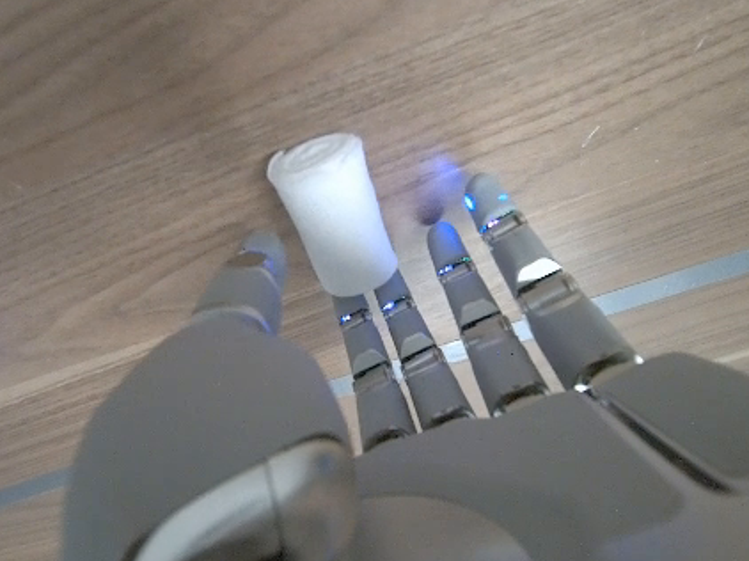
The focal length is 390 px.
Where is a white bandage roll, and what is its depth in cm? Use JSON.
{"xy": [318, 173], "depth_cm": 13.0}
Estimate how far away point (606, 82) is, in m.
0.15
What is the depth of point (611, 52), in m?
0.14
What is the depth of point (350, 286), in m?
0.16
